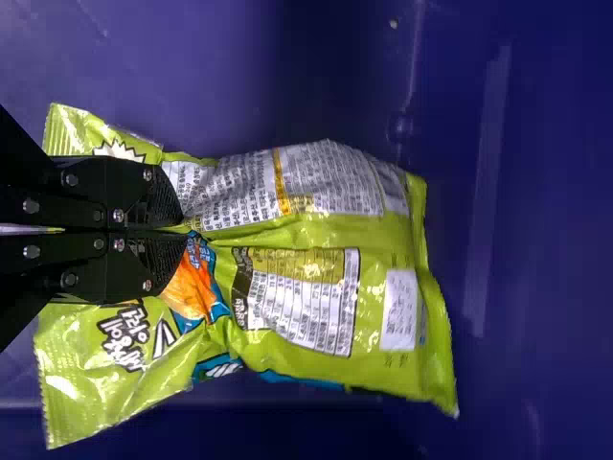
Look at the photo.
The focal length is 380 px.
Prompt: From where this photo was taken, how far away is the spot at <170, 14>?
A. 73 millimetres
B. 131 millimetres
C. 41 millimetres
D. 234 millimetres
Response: D. 234 millimetres

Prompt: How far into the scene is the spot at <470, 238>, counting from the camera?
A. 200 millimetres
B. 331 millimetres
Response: A. 200 millimetres

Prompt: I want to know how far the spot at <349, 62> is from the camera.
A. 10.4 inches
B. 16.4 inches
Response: A. 10.4 inches

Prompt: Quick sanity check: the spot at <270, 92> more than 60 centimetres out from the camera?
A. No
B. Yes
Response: A. No

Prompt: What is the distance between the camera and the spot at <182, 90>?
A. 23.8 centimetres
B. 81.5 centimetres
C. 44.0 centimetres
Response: A. 23.8 centimetres

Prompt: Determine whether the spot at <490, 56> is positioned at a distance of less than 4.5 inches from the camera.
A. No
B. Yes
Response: A. No

